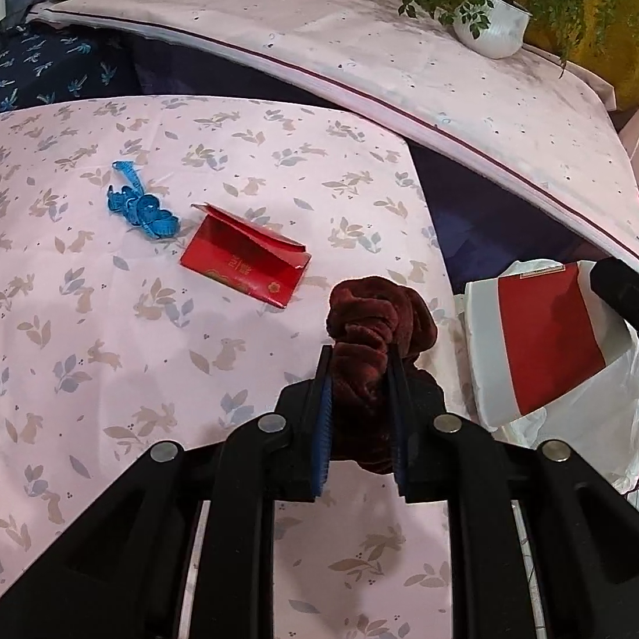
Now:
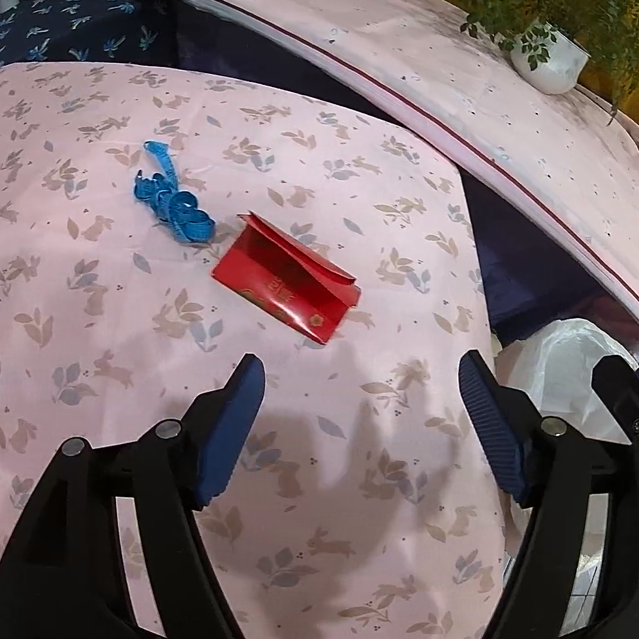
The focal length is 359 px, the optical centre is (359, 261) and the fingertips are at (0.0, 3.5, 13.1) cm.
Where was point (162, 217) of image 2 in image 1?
[133, 222]
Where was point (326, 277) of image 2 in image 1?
[277, 248]
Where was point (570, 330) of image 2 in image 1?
[531, 269]
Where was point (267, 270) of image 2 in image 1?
[227, 251]
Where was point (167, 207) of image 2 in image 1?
[135, 211]
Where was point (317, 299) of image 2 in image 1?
[272, 269]
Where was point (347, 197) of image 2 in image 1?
[296, 180]
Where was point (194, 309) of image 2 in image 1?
[167, 293]
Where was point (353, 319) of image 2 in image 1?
[308, 283]
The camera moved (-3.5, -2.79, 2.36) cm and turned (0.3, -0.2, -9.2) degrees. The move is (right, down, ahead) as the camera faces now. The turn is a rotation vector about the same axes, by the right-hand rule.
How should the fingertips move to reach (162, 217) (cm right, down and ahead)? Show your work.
In image 1: (133, 222)
Lens distortion: too large to triangulate
Depth by eye: about 22.0 cm
Right of the camera: about -13.6 cm
Down from the camera: about -3.0 cm
Offset = (right, down, depth) - fingertips = (-13.6, -3.0, 22.0) - (0.0, 3.5, 13.1) = (-13.6, -6.5, 8.9) cm
Between the fingers? no
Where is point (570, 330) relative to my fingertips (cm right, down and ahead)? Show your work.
In image 1: (531, 269)
Lens distortion: too large to triangulate
Depth by eye: about 29.4 cm
Right of the camera: about 20.1 cm
Down from the camera: about 6.6 cm
Offset = (right, down, depth) - fingertips = (20.1, 6.6, 29.4) - (0.0, 3.5, 13.1) = (20.1, 3.1, 16.3) cm
Between the fingers? no
